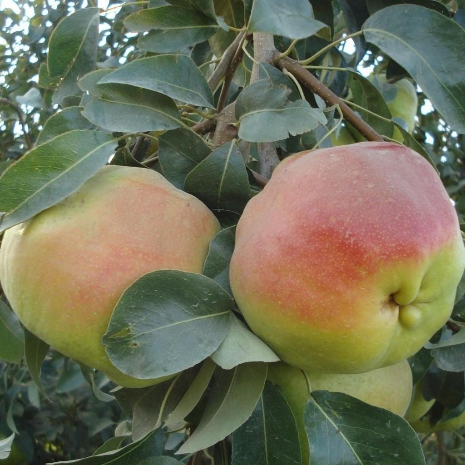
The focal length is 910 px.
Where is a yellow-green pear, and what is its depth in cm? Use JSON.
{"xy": [418, 404], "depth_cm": 50.6}
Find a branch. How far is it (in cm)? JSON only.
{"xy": [267, 57], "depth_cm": 42.5}
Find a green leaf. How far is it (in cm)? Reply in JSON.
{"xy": [167, 324], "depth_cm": 35.2}
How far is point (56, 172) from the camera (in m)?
0.372
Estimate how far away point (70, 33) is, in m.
0.450
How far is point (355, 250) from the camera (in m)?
0.329
